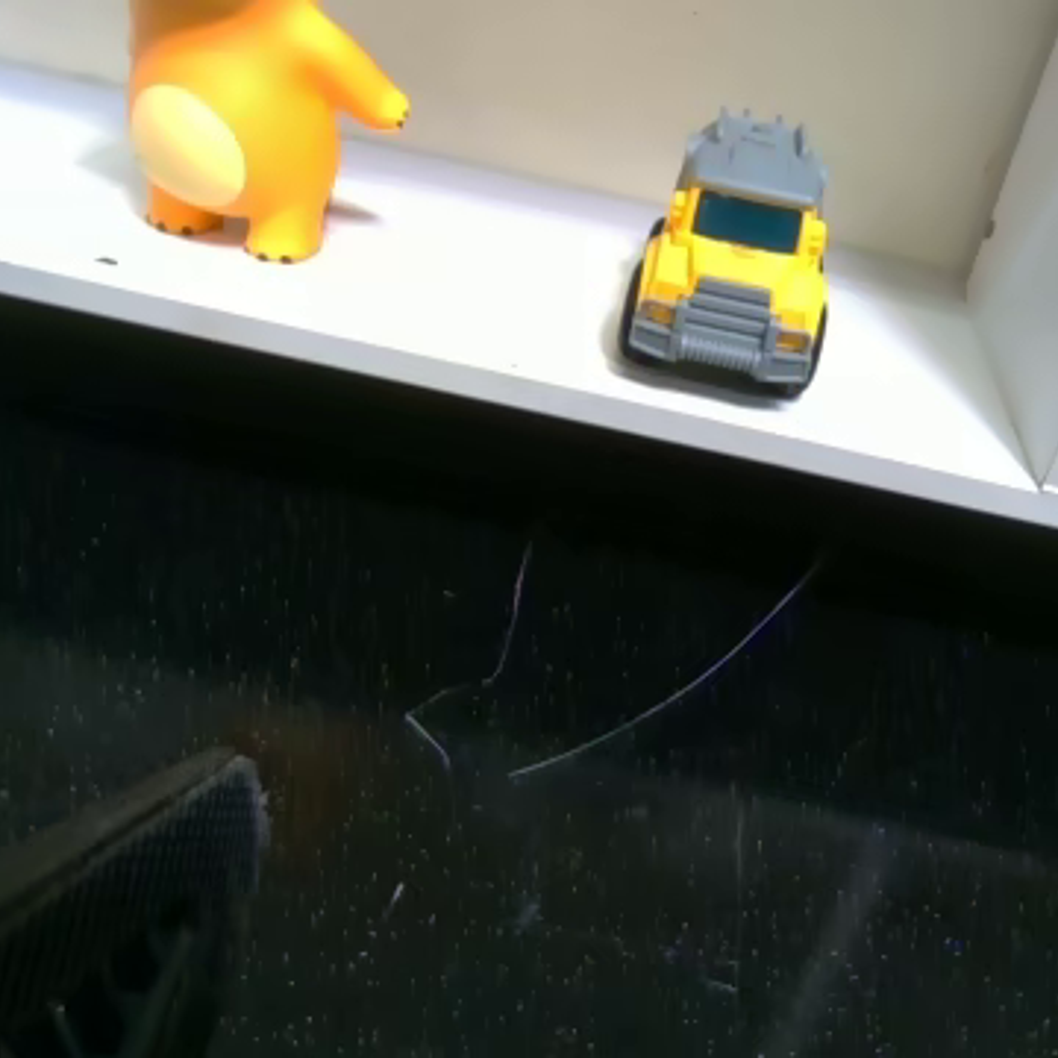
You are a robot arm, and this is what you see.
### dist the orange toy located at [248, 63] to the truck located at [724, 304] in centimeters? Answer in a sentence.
The orange toy located at [248, 63] and the truck located at [724, 304] sit about 16.3 cm from each other.

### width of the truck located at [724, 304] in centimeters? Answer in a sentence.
The breadth of the truck located at [724, 304] is about 5.2 cm.

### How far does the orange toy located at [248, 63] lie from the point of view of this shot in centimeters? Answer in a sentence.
From where the picture was taken, the orange toy located at [248, 63] is about 28.6 cm away.

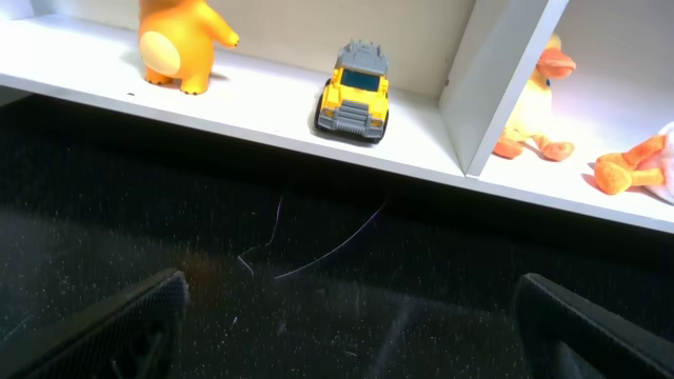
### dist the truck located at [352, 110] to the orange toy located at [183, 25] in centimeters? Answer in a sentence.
The truck located at [352, 110] and the orange toy located at [183, 25] sit about 16.1 cm from each other.

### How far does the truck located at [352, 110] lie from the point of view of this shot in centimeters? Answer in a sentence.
From where the picture was taken, the truck located at [352, 110] is about 27.0 cm away.

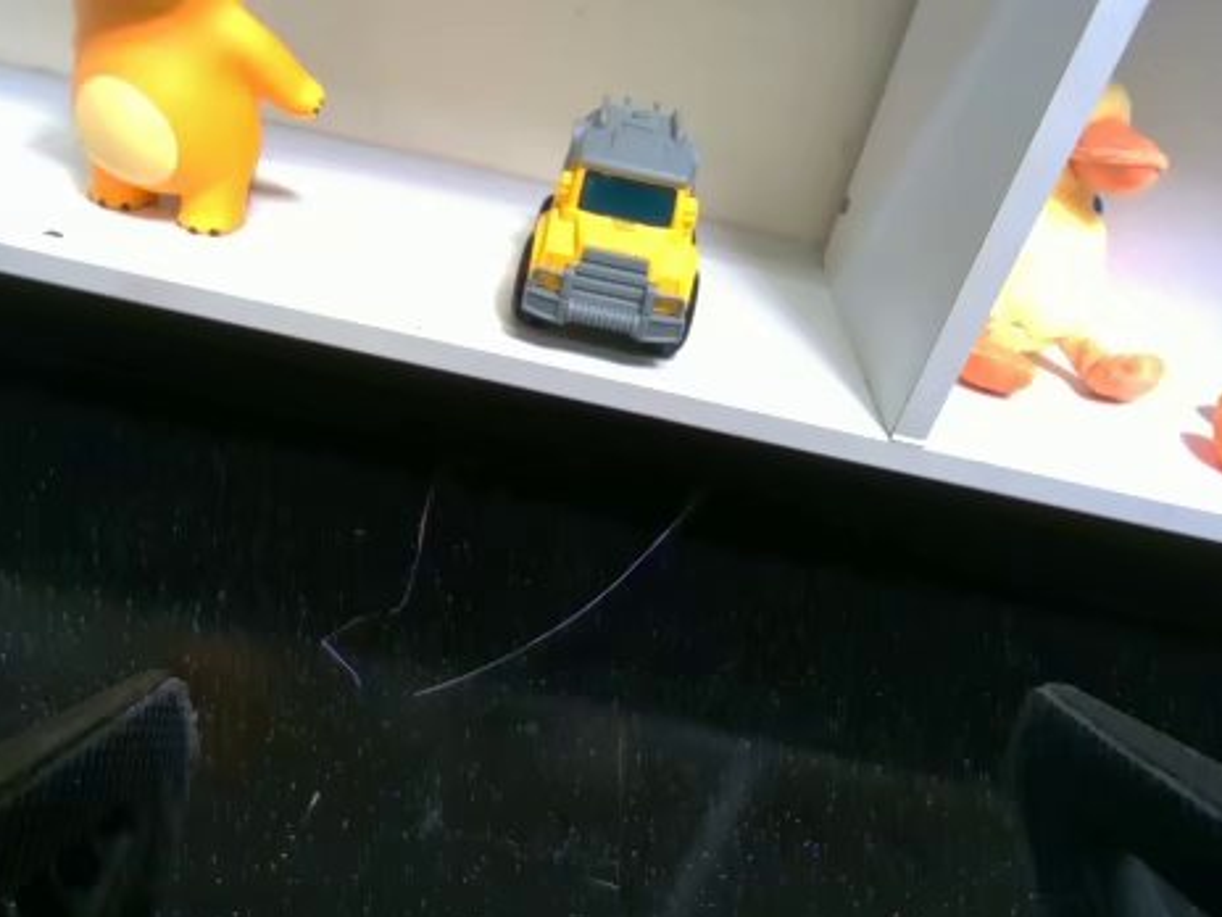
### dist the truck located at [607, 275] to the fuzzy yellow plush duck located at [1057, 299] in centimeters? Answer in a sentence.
The truck located at [607, 275] and the fuzzy yellow plush duck located at [1057, 299] sit about 19.5 cm from each other.

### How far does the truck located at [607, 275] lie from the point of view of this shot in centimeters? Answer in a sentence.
From where the picture was taken, the truck located at [607, 275] is about 26.9 cm away.

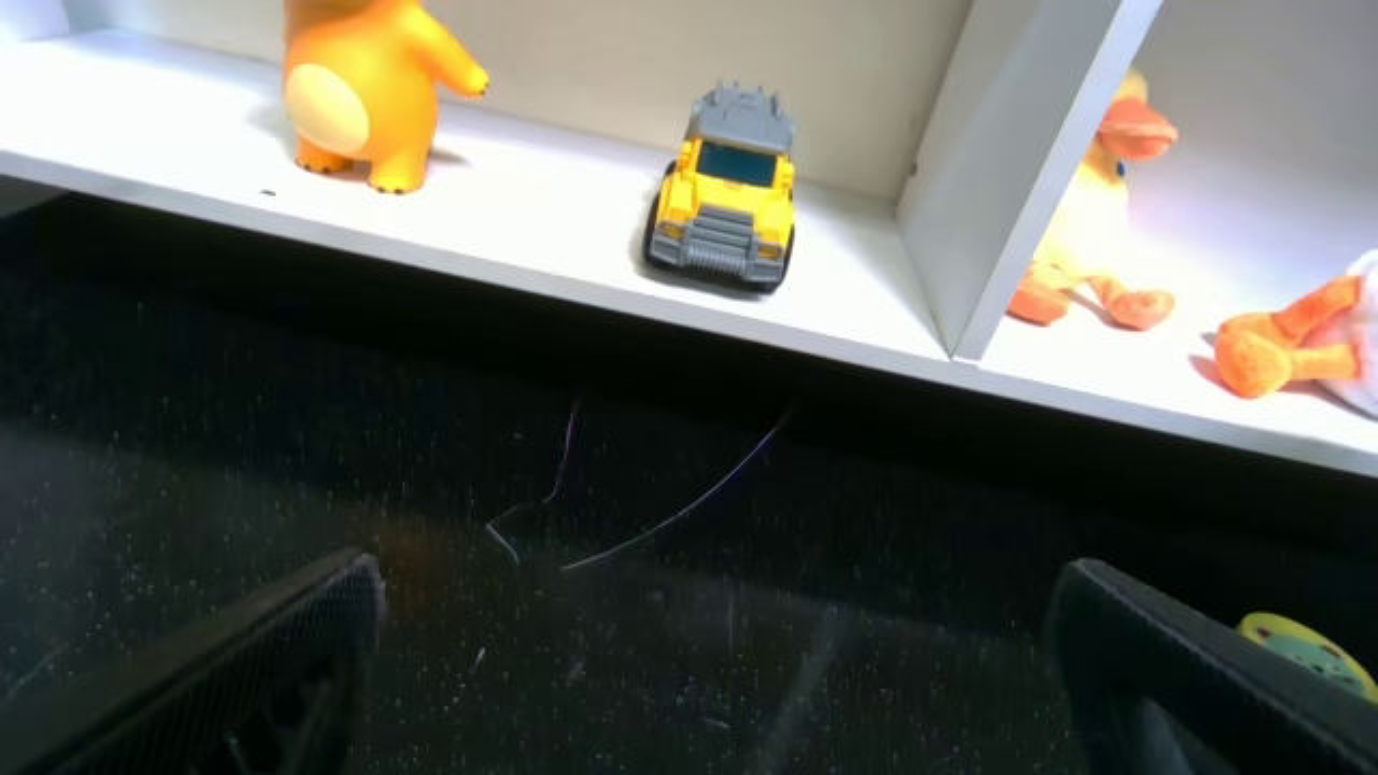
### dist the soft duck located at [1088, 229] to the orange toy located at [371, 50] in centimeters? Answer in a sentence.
The soft duck located at [1088, 229] and the orange toy located at [371, 50] sit about 33.5 cm from each other.

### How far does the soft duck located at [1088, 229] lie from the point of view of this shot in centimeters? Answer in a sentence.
From where the picture was taken, the soft duck located at [1088, 229] is about 33.5 cm away.

